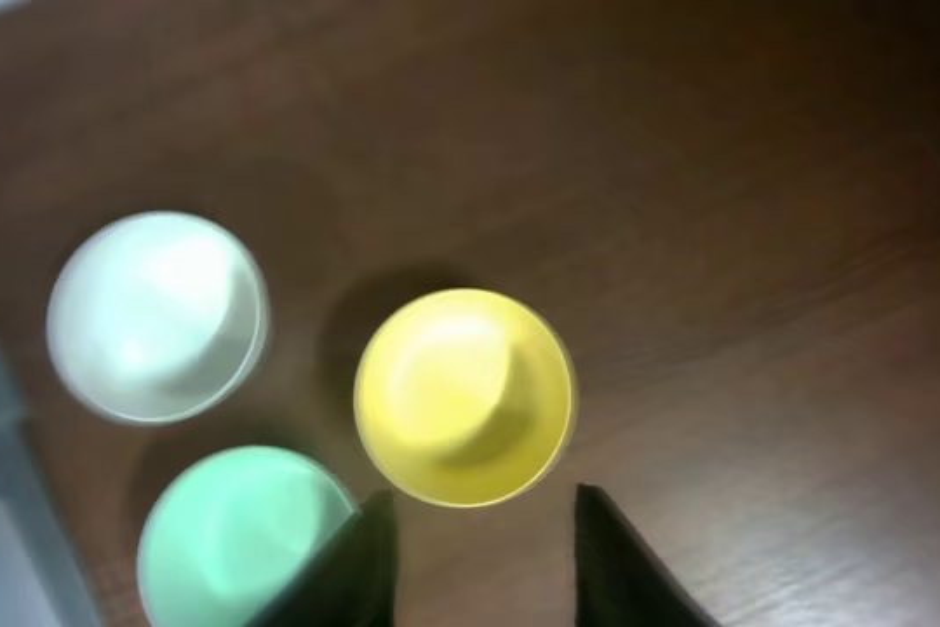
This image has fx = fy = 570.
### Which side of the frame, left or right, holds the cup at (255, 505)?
left

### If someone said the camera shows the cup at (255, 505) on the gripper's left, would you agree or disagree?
agree

